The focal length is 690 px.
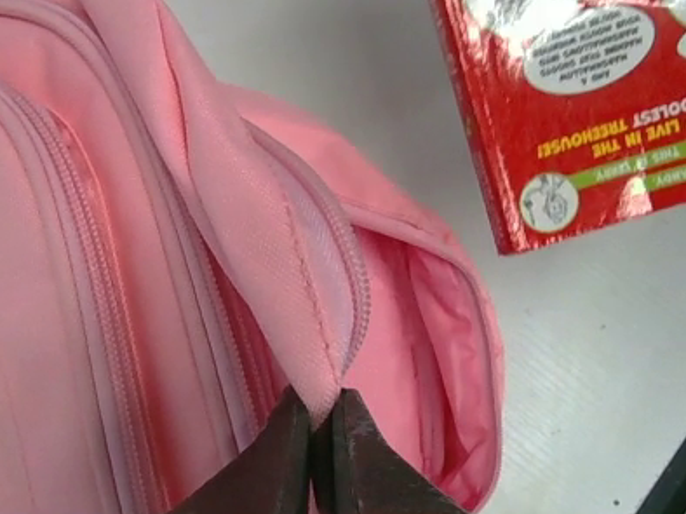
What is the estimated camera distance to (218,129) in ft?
0.473

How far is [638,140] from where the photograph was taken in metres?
0.261

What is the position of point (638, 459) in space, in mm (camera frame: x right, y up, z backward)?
(182, -125, -412)

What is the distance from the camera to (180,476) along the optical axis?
0.142 metres

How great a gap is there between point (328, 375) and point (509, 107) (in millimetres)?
171

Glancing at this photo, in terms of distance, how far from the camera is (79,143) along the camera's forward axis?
0.165 metres

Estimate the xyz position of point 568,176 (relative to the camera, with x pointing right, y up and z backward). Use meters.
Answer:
(0.086, 0.030, -0.265)

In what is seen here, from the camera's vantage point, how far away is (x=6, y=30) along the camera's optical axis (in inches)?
7.19

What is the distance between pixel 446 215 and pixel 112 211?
0.291 meters

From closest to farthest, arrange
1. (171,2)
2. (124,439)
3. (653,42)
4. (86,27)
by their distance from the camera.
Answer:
(124,439) → (86,27) → (653,42) → (171,2)

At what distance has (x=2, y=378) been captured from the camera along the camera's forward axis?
6.14 inches

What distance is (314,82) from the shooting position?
1.402 feet

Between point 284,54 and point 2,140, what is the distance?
0.284 m

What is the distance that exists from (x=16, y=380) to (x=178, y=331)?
1.73 inches

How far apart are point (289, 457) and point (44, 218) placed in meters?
0.092

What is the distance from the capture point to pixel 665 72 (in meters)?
0.256

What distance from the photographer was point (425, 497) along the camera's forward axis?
0.273ft

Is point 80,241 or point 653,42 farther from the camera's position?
point 653,42

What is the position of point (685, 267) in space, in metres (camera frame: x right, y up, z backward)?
(0.217, -0.007, -0.435)

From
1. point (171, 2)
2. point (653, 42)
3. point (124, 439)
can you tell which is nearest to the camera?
point (124, 439)

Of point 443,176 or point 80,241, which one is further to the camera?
point 443,176

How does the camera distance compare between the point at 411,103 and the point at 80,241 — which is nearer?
the point at 80,241

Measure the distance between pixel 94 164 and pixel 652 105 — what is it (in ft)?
0.660
